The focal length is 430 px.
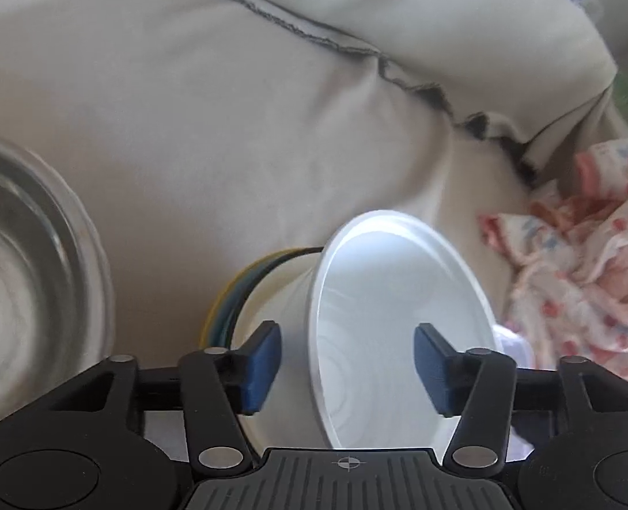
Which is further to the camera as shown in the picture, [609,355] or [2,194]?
[609,355]

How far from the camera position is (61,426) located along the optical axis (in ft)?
0.217

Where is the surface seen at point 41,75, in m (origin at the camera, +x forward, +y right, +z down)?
(0.257, -0.209, -0.130)

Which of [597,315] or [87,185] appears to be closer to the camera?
[87,185]

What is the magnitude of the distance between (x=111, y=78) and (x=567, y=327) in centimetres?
57.1

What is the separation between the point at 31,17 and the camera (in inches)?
10.36

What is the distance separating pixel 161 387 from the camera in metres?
0.092

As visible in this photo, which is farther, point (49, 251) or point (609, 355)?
point (609, 355)

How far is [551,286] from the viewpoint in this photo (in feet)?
1.625

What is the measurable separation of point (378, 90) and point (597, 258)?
37.1cm

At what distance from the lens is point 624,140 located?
56.3 cm

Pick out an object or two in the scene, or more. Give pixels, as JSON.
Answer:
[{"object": "white plastic bowl", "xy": [392, 309]}]

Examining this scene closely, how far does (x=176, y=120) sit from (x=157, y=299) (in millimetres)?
145

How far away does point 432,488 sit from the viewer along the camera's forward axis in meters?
0.055

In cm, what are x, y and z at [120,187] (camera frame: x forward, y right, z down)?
(26.8, -13.1, -4.3)

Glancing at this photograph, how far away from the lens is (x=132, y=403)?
8.0 centimetres

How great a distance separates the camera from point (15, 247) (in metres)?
0.203

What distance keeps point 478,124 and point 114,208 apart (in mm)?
540
